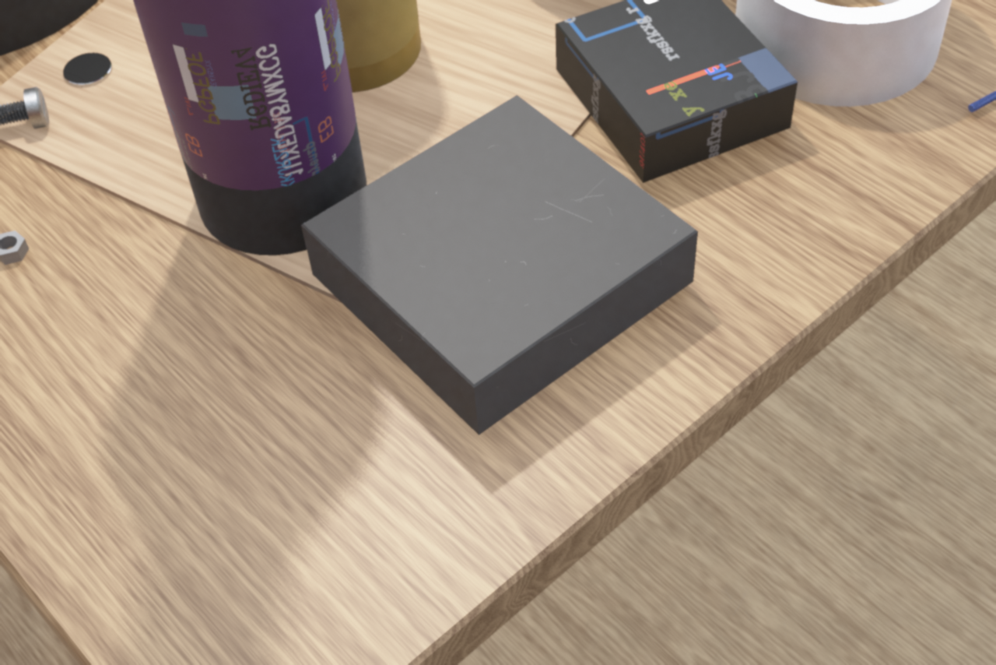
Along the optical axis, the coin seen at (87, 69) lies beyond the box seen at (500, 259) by 13.2 cm.
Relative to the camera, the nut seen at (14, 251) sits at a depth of 60.1 cm.
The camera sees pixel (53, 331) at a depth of 58.1 cm.
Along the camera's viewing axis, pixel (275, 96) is 53.1 cm out.
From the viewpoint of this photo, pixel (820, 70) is 63.0 cm away.
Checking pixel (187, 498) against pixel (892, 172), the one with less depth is pixel (187, 498).
